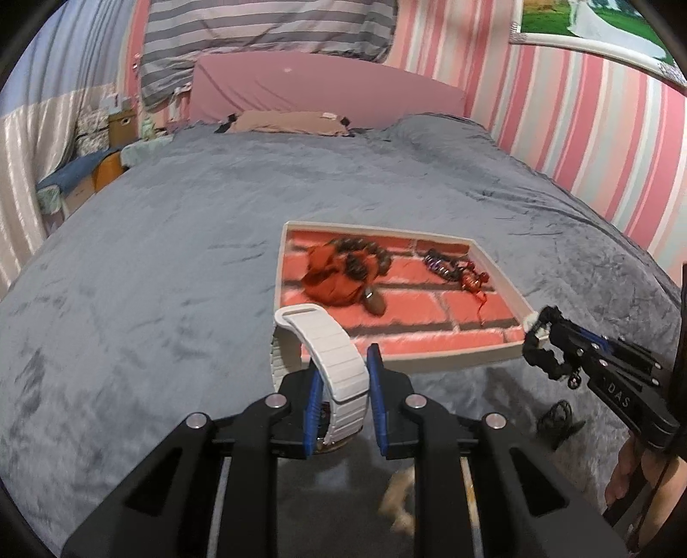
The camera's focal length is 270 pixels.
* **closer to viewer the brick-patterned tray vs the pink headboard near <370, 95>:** The brick-patterned tray
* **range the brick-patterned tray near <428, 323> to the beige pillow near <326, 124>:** 1.511 metres
